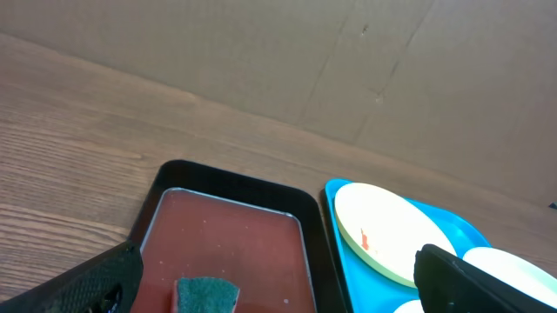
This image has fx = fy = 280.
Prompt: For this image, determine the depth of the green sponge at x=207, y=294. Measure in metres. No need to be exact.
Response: 0.21 metres.

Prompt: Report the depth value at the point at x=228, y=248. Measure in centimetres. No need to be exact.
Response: 29 centimetres.

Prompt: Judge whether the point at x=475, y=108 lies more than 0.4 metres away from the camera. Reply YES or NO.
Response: YES.

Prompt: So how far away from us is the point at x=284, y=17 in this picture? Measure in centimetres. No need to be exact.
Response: 53 centimetres.

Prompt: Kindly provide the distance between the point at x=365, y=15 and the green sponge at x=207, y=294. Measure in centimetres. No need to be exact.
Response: 54 centimetres.

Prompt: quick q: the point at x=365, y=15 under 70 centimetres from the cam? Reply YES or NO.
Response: YES.

